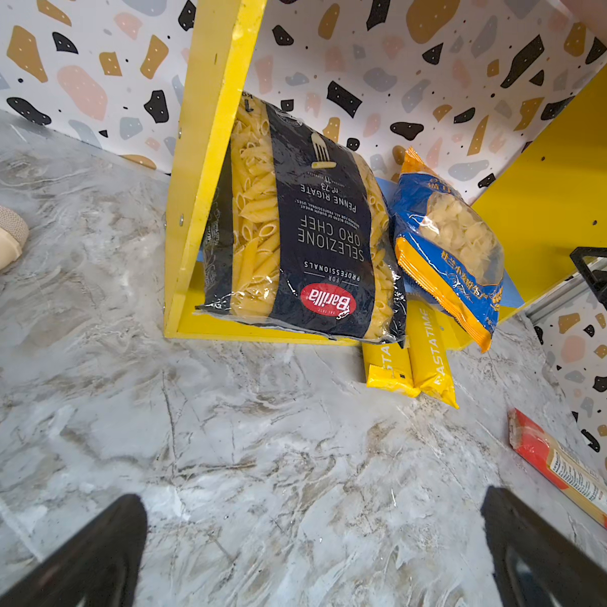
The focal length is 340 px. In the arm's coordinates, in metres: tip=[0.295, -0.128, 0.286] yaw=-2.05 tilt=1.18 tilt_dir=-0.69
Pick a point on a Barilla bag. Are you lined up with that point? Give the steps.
Barilla bag: pixel (300, 264)
Where the gripper would land if lowered vertically: (167, 580)
Error right in the image ≈ 0.031 m
Error up in the image ≈ 0.188 m
Image right, in the arm's axes = (cos(yaw), sin(yaw)) = (cos(-2.05), sin(-2.05)) = (-0.461, -0.887)
Image up, in the arm's axes = (-sin(yaw), cos(yaw)) = (0.887, -0.461)
Move = error right · image right + error up · image up = 0.031 · (-0.461, -0.887) + 0.188 · (0.887, -0.461) = (0.152, -0.114) m
Target = tip + move = (0.295, -0.128) + (0.152, -0.114) = (0.447, -0.242) m
Length of the move = √(0.152² + (-0.114)²) = 0.190 m
Lined up (within 0.02 m)? 0.190 ≥ 0.02, so no
